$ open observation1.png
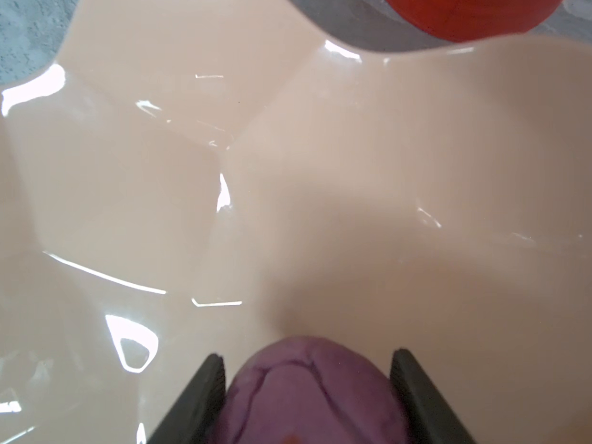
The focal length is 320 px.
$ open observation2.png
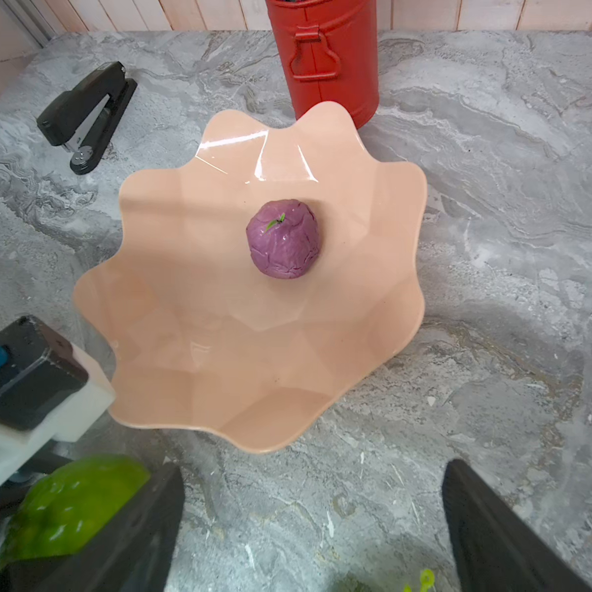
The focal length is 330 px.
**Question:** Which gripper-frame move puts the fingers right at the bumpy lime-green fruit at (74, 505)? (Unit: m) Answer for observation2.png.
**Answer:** 0.133 meters to the left, 0.100 meters down and 0.057 meters forward.

